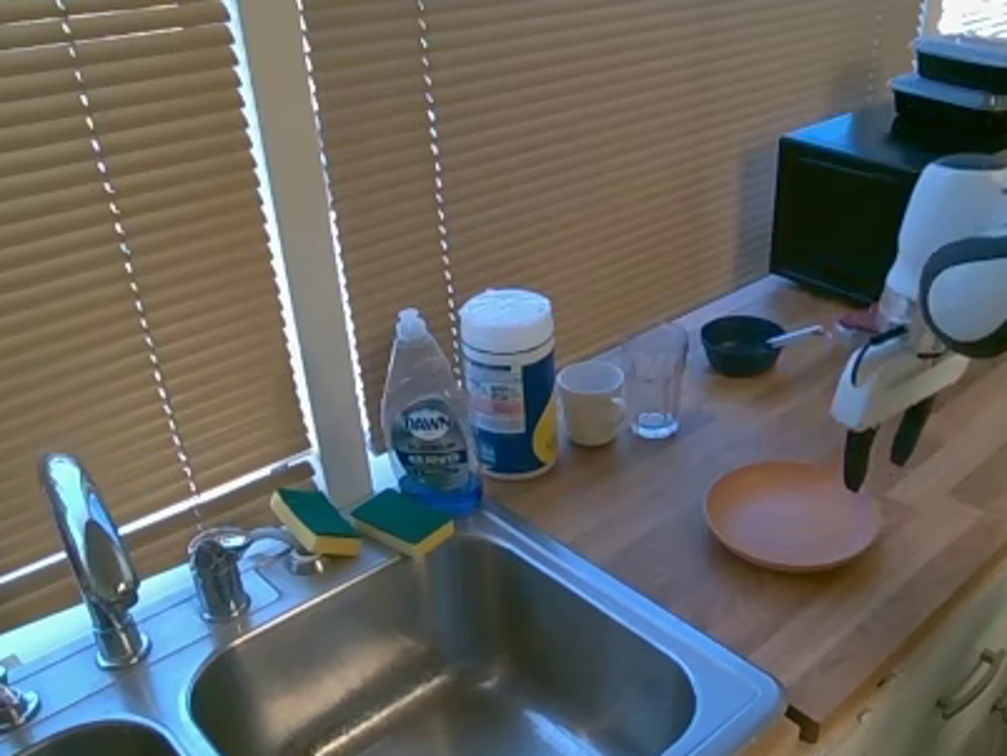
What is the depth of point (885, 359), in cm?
93.9
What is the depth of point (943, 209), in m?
0.888
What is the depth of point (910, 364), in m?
0.980
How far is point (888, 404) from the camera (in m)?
0.983
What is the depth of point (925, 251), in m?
0.910
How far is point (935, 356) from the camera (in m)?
0.974
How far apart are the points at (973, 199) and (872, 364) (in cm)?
16.9
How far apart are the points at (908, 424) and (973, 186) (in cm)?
29.7
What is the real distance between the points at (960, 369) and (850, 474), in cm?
16.3
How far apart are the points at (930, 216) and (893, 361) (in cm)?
13.8
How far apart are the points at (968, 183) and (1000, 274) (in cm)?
12.5
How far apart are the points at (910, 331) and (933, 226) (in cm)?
10.3
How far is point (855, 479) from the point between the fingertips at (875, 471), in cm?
5.3
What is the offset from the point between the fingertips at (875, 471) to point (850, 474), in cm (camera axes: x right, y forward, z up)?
-3.7, -3.9, 0.0
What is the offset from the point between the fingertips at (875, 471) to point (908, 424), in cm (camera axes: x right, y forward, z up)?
3.4, -0.3, 5.1
